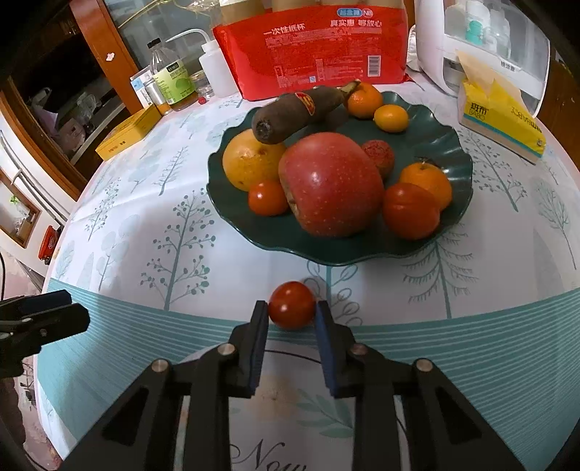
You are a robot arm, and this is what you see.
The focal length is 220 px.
<question>Please say whether the red apple near (332,193) appears left or right of the dark green plate near (450,152) in the photo.</question>
<answer>Left</answer>
<question>Which way, left or right, should the dark green plate near (450,152) be dragged across the image to reach the small red tomato near (291,305)?</question>
<answer>Left</answer>
<question>Which side of the image would the dark green plate near (450,152) move toward on its way to the dark brown banana near (300,110), the left or the right?</question>
<answer>Left</answer>
<question>Estimate the width of the small red tomato near (291,305): is it above 11 millimetres?</question>
<answer>Yep</answer>
